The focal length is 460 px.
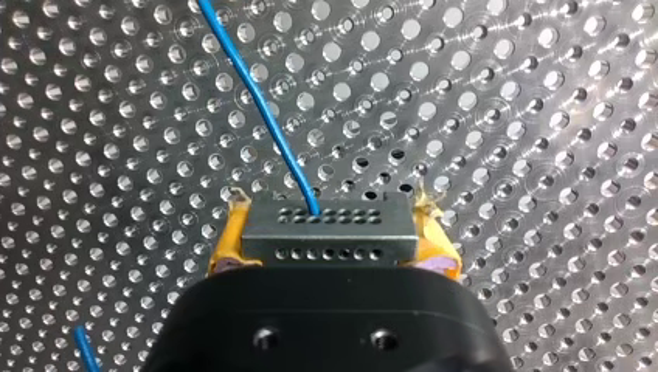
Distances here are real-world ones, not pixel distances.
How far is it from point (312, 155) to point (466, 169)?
0.267 ft

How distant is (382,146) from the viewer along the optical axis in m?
0.245

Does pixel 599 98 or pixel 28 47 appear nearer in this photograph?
pixel 599 98

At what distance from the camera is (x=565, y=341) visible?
269 mm

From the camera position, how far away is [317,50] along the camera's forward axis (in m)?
0.233

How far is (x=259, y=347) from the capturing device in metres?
0.072

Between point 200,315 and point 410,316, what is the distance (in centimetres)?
3.4

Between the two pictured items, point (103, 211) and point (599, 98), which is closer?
point (599, 98)

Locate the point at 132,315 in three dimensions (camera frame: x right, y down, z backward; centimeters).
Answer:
(-13.0, 8.3, -31.1)

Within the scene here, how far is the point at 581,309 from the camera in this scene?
26.0 centimetres

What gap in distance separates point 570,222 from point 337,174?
0.124 metres

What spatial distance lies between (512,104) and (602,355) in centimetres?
15.9

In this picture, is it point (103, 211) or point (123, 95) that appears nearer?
point (123, 95)

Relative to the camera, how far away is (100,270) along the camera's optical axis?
0.302 meters

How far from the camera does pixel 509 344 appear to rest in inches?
10.88

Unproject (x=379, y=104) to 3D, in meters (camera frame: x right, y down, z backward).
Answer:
(0.026, -0.044, -0.238)

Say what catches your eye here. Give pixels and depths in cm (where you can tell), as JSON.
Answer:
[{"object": "blue cable", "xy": [258, 101]}, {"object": "grey connector", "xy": [326, 242], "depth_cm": 11.2}]

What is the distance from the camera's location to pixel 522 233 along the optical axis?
0.821 feet
